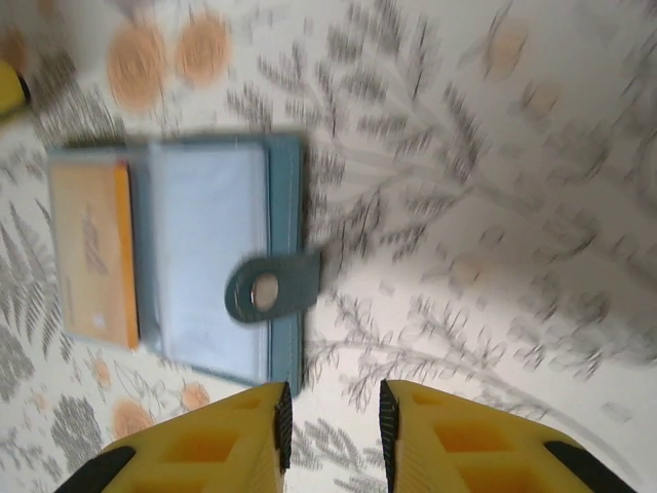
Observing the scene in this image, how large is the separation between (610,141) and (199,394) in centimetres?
19.4

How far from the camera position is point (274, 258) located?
0.398ft

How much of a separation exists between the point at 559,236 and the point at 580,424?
0.058 m

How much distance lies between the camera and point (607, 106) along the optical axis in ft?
0.354

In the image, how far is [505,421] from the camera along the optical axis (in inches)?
2.71

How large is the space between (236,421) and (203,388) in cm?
13.6

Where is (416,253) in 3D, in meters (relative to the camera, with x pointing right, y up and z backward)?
(0.029, -0.002, -0.137)

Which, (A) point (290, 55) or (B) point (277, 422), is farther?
(A) point (290, 55)

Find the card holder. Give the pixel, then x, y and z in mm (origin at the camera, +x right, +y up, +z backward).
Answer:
(195, 257), at (-58, -5, -171)

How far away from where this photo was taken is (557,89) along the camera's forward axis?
0.112 m

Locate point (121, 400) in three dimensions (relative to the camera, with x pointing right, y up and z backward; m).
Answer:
(-0.119, -0.087, -0.225)

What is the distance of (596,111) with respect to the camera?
10.9 centimetres

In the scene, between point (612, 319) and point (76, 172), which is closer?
point (612, 319)

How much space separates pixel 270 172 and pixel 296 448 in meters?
0.117

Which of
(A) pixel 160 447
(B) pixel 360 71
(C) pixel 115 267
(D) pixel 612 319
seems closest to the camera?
(A) pixel 160 447

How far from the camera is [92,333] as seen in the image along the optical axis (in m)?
0.200

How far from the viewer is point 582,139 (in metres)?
0.111

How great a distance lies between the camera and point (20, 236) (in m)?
0.252
